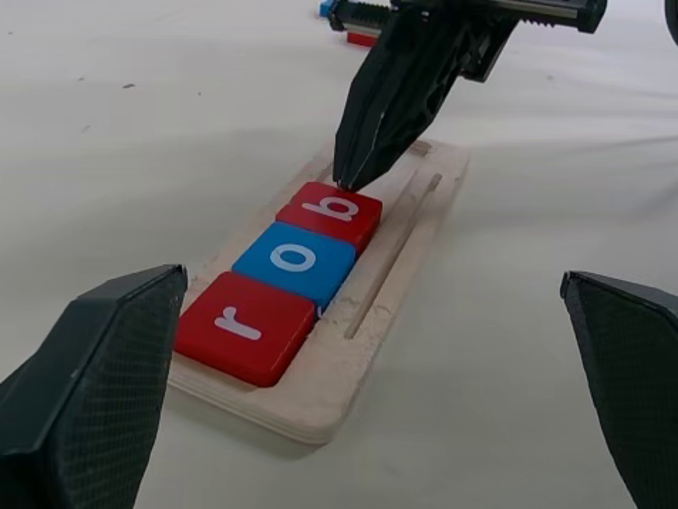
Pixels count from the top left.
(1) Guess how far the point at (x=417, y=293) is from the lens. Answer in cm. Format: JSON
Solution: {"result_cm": 20.0}
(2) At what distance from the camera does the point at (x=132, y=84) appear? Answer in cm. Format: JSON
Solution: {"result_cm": 30.5}
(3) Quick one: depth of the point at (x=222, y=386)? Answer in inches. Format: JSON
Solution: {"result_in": 5.8}
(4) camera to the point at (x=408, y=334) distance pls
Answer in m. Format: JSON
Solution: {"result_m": 0.183}
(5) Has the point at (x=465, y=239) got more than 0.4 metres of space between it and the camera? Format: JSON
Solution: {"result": false}
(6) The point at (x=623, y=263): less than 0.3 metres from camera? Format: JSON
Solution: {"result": true}
